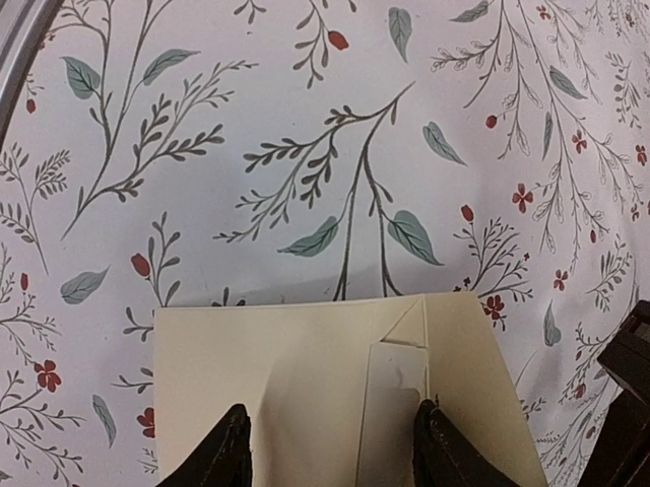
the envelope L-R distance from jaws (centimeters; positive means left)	4.9
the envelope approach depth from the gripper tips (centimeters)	3.1
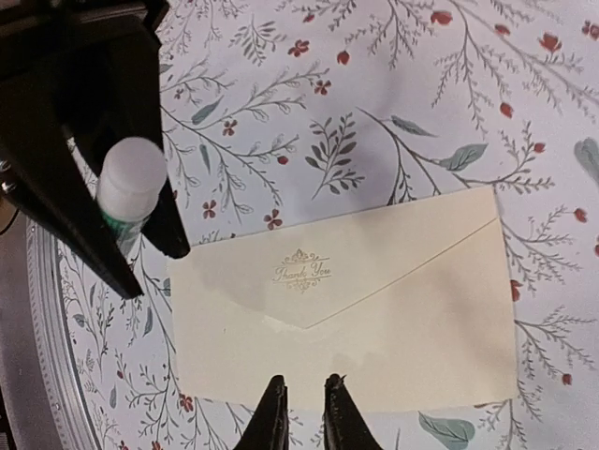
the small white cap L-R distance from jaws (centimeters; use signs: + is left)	4.3
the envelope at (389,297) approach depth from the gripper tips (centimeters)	6.4
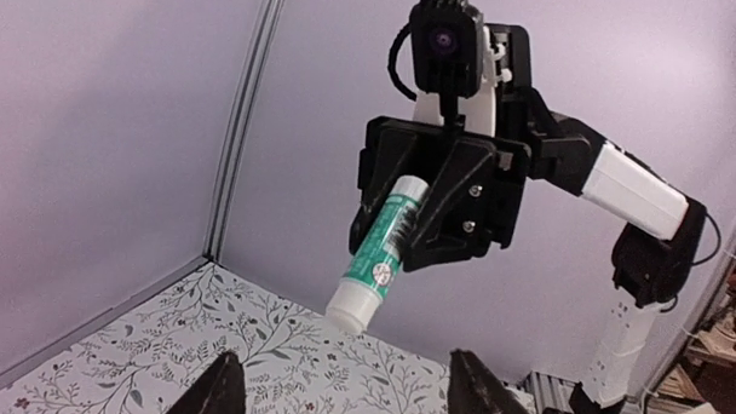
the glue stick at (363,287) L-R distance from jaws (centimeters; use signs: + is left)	-0.6
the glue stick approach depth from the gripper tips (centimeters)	5.5
